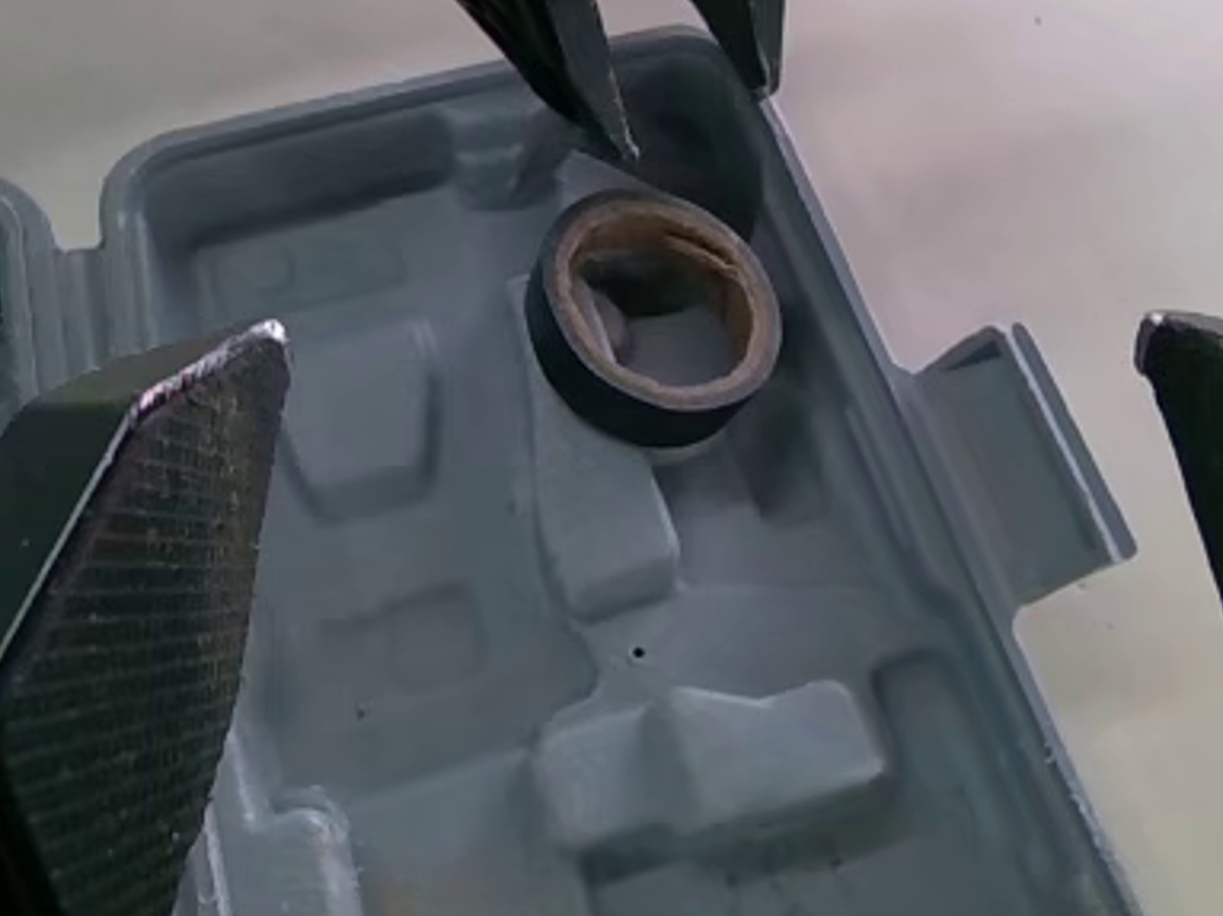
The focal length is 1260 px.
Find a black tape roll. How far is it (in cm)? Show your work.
Location: (659, 231)
Edges: (538, 263), (766, 377)
Apparent span = √((766 - 538)² + (377 - 263)²) = 255 px
Real span ≈ 4.2 cm
Depth = focal length × real span / apparent span = 1260 × 4.2 / 255 = 20.8 cm
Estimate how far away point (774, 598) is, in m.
0.20
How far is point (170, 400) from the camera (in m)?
0.08
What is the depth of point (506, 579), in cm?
20.2
